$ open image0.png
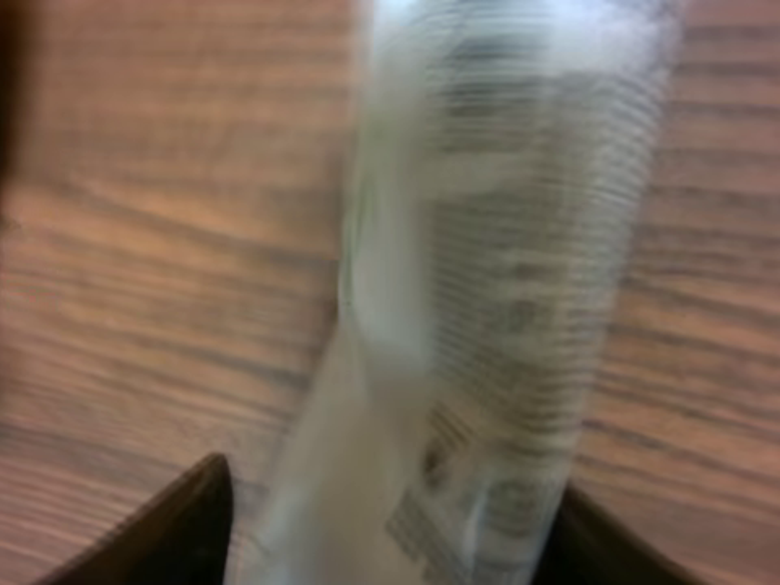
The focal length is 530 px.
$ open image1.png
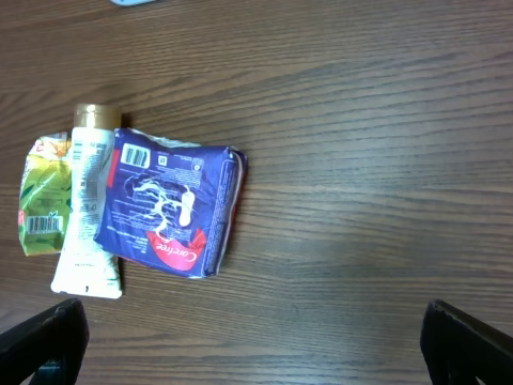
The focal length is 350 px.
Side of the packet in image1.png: left.
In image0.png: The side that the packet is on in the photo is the right.
